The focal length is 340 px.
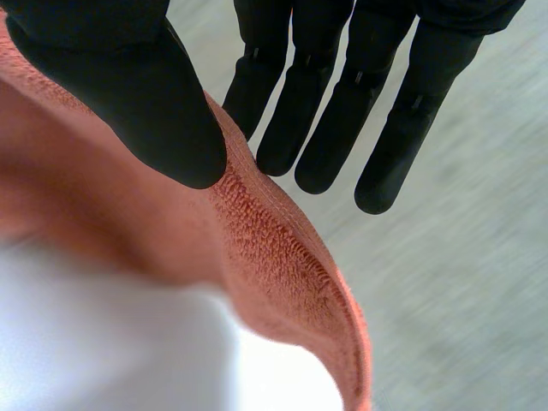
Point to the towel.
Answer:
(274, 257)

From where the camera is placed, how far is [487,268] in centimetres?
53.8

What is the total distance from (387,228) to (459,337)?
208 mm

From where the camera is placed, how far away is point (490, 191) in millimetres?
547

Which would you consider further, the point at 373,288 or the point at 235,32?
the point at 235,32

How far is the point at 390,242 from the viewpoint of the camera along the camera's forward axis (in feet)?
1.95

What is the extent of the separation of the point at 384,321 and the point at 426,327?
2.64 inches

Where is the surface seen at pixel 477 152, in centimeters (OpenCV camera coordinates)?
(34.5, -8.3, 56.0)

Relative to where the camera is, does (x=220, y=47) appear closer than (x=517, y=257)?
No

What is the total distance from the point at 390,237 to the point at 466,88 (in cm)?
28.8

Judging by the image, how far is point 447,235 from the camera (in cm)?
56.4

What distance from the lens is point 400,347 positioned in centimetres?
57.2

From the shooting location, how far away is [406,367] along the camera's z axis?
22.27 inches

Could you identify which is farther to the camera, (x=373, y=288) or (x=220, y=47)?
(x=220, y=47)

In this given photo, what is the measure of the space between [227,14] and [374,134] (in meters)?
0.45

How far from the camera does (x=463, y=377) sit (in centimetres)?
53.5

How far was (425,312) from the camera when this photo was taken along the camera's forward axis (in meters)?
0.56

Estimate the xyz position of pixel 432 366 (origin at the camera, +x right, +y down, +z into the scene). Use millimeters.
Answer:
(267, 271, 552)
